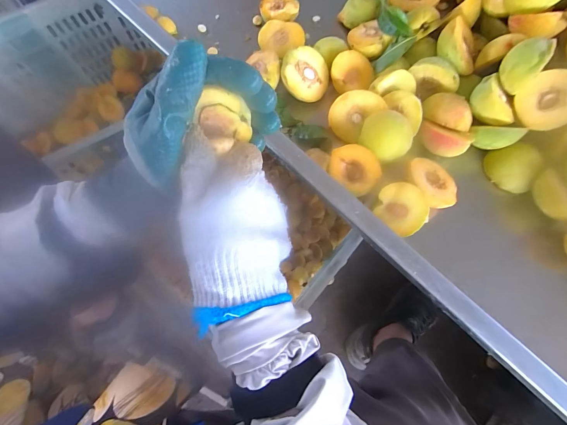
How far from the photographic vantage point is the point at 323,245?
60.2cm

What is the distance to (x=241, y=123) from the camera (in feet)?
0.80

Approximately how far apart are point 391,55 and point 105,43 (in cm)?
71.2

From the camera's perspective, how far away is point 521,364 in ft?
0.90

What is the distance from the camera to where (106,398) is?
0.578 ft

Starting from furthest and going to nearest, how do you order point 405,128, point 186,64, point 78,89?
point 78,89
point 405,128
point 186,64

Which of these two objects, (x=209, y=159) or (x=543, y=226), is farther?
(x=543, y=226)

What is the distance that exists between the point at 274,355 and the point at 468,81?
0.40 m

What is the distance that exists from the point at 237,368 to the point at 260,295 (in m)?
0.05

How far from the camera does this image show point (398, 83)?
1.222ft

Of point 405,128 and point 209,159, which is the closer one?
point 209,159

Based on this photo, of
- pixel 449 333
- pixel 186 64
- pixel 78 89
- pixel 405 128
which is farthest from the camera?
pixel 78 89

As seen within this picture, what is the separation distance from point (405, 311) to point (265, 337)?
1.986ft

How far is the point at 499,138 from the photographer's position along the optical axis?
1.157ft

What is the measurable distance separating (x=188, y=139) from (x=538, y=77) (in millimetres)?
380

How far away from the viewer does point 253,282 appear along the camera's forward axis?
0.700 feet

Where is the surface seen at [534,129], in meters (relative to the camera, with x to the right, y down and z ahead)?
(0.287, -0.095, 0.353)

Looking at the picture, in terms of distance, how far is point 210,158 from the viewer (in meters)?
0.22

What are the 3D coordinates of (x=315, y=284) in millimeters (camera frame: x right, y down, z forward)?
(48, 108, 461)

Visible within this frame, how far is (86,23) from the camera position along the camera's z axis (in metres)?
0.70

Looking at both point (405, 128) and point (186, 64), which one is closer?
point (186, 64)

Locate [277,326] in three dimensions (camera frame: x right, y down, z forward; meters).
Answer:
(-0.004, 0.076, 0.204)

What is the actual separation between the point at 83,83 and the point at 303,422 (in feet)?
3.10
